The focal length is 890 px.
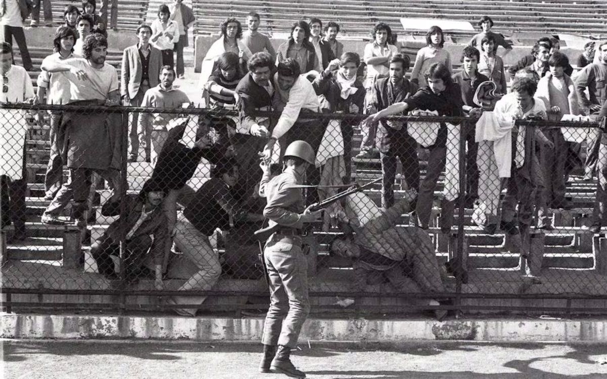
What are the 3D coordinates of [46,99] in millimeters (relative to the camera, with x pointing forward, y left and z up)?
(10453, 3009, 1050)

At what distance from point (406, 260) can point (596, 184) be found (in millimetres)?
3045

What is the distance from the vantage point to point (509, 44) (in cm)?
1628

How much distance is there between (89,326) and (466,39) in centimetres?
1498

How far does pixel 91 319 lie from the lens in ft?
27.5

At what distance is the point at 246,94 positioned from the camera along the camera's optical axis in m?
8.65

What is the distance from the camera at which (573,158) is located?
10.5m

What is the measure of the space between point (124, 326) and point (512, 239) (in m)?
4.17

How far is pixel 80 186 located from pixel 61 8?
44.5ft

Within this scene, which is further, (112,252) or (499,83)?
(499,83)

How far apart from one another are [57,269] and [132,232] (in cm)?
90

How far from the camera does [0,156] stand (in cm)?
905

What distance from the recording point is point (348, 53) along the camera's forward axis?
10.5 meters

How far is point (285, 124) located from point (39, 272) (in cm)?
284

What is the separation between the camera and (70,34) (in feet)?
34.0

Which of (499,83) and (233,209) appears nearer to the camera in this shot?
(233,209)

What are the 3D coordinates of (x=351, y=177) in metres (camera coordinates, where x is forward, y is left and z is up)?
(10.23, -0.55, 0.14)

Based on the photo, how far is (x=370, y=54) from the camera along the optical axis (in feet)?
42.9

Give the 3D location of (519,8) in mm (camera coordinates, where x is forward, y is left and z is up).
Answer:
(24969, -6028, 5053)

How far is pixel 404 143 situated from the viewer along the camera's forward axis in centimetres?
939
